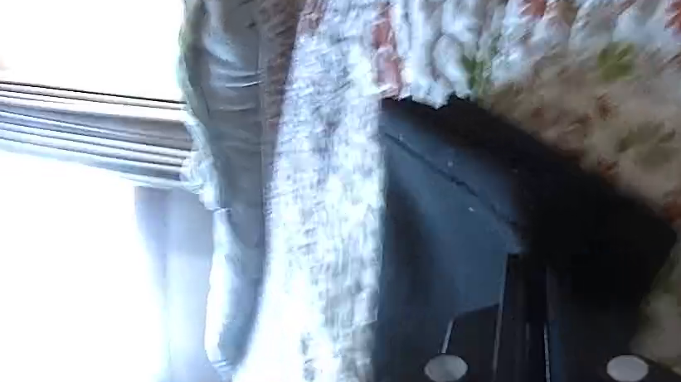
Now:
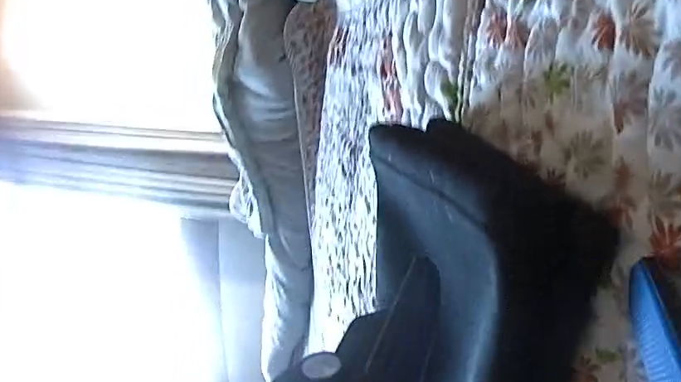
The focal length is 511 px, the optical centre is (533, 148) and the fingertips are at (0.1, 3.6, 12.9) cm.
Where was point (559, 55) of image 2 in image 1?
[620, 37]
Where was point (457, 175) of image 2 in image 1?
[482, 158]
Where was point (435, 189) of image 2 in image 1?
[452, 172]
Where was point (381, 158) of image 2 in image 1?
[391, 136]
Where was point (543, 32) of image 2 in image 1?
[598, 11]
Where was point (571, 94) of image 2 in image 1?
[635, 80]
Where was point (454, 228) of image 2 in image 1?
[472, 216]
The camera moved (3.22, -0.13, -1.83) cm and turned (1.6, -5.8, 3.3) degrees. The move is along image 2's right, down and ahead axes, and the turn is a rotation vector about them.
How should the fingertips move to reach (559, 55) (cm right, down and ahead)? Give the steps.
In image 1: (620, 37)
Lens distortion: small
With the camera's turn undone = (620, 37) rotated by (-1.6, 5.8, -3.3) degrees = (667, 43)
Shift in x = 667 - 559 = 108 px
Pixels from centre = 667 - 533 = 134 px
Depth = (focal length · move right - pixels from centre · move ahead) / shift = (511 · 3.22 - 134 · (-1.83)) / 108 = (1645.42 - (-245.22)) / 108 = 1890.64 / 108 = 17.5 cm
Right of the camera = (x - centre x) · depth / focal length = (559 - 533) · 17.5 / 511 = 0.9 cm
Down from the camera = (y - centre y) · depth / focal length = (55 - 148) · 17.5 / 511 = -3.2 cm
Offset = (right, down, depth) - fingertips = (0.9, -3.2, 17.5) - (0.1, 3.6, 12.9) = (0.8, -6.8, 4.6) cm
Would closing now pinch that exact spot? no
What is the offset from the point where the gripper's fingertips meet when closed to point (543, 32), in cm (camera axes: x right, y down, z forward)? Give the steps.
In image 1: (598, 11)
Lens distortion: small
With the camera's turn undone = (598, 11) rotated by (-1.6, 5.8, -3.3) degrees = (643, 19)
Shift in x = 643 - 543 = 100 px
Pixels from centre = 643 - 533 = 110 px
Depth = (focal length · move right - pixels from centre · move ahead) / shift = (511 · 3.22 - 110 · (-1.83)) / 100 = (1645.42 - (-201.3)) / 100 = 1846.72 / 100 = 18.5 cm
Right of the camera = (x - centre x) · depth / focal length = (543 - 533) · 18.5 / 511 = 0.4 cm
Down from the camera = (y - centre y) · depth / focal length = (32 - 148) · 18.5 / 511 = -4.2 cm
Offset = (right, down, depth) - fingertips = (0.4, -4.2, 18.5) - (0.1, 3.6, 12.9) = (0.3, -7.8, 5.6) cm
Would closing now pinch that exact spot? no
